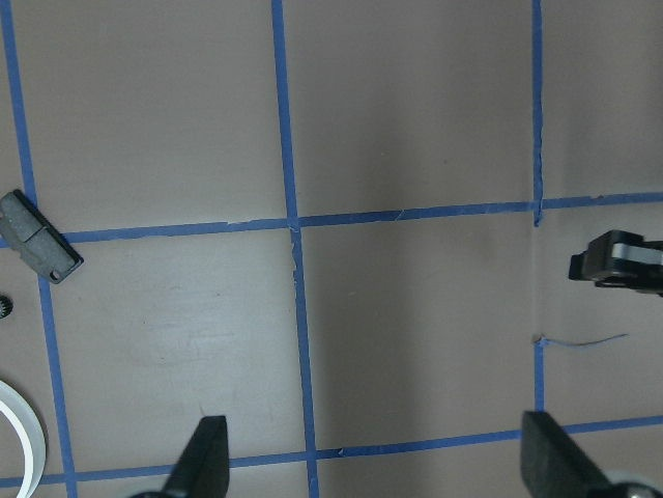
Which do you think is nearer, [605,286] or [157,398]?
[605,286]

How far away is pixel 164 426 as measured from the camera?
0.480 meters

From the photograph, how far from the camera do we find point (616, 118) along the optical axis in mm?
472

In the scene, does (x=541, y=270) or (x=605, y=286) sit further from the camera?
(x=541, y=270)

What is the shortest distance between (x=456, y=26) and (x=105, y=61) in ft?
1.067

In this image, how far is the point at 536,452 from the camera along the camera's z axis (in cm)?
13.4

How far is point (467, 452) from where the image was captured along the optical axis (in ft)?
1.654

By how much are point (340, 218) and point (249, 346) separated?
0.155 meters

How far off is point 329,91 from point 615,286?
0.951 ft

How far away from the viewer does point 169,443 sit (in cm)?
48.2

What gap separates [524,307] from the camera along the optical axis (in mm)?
489

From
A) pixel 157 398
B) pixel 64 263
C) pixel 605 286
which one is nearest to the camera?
pixel 605 286

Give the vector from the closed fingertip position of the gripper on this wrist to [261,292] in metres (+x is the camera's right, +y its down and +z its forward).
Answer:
(-0.083, -0.017, 0.310)

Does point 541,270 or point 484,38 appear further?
point 541,270

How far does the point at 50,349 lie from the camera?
46.3cm

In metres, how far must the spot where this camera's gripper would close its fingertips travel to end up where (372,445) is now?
0.366

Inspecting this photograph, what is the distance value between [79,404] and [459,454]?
38.9 centimetres

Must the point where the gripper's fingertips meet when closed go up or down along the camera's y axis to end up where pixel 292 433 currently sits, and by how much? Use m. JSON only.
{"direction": "down", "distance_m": 0.128}

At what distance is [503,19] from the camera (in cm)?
45.3

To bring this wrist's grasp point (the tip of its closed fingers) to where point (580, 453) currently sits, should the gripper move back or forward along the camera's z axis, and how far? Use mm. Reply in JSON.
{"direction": "back", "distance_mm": 41}

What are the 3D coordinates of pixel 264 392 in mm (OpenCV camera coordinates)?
(-70, 142, 482)

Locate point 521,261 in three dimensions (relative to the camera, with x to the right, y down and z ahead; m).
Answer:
(0.188, 0.011, 0.483)

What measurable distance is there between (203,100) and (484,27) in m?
0.272

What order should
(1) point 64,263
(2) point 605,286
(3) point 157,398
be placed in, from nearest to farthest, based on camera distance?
(2) point 605,286, (1) point 64,263, (3) point 157,398

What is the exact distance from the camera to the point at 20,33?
0.427m

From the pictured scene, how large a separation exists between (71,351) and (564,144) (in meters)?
0.520

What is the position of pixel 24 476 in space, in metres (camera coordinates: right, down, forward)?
(-0.291, 0.212, 0.448)
